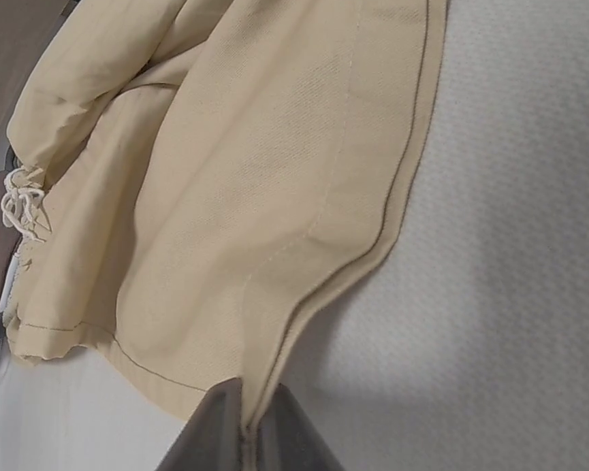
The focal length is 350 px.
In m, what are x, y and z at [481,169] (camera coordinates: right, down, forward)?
(0.039, -0.013, 0.069)

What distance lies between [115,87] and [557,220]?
0.674 feet

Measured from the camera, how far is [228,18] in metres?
0.11

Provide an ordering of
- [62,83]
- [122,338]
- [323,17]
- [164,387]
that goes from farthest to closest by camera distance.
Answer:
[62,83] > [122,338] > [164,387] > [323,17]

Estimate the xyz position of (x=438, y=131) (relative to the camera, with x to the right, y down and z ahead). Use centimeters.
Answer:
(3.5, -2.4, 7.9)

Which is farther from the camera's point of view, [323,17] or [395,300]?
[323,17]

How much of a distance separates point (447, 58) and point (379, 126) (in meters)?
0.03

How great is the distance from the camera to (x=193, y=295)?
0.12 metres

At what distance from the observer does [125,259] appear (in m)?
0.16

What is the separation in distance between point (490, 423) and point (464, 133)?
58 millimetres

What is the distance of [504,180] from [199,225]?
95mm

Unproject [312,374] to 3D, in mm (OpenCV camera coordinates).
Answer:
(5, 35, 87)

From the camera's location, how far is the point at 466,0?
0.256 ft

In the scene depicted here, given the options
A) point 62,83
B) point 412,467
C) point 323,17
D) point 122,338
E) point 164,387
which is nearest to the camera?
point 412,467

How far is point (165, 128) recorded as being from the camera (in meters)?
0.14

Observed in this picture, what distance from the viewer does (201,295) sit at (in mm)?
117

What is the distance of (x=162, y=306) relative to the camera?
0.422ft

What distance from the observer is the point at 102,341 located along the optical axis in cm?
15.8

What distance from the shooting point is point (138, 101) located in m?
0.17

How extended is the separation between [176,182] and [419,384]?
11.8 cm

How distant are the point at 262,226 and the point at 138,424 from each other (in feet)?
0.31

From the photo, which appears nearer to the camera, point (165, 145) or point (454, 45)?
point (454, 45)

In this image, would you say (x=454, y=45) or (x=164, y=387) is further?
(x=164, y=387)
